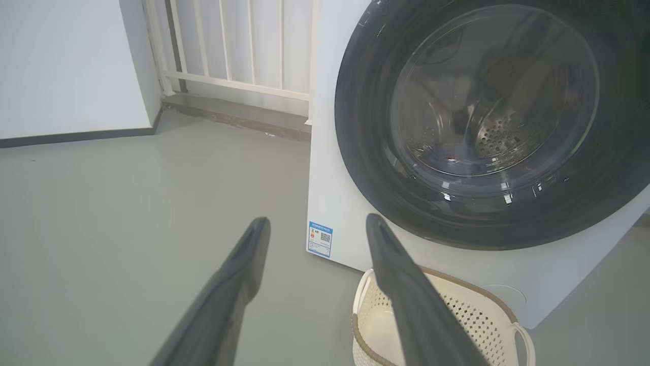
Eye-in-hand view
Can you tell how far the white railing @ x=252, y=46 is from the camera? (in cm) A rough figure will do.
Maybe 108 centimeters.
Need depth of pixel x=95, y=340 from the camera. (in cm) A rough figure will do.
Approximately 46 centimeters.
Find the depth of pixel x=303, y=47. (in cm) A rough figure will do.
Estimated at 104 centimeters.
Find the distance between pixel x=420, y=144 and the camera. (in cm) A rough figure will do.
Depth: 45 centimeters.
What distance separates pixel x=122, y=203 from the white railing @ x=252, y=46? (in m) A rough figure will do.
Roughly 0.81 meters in a straight line.
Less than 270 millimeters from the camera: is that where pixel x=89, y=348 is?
No
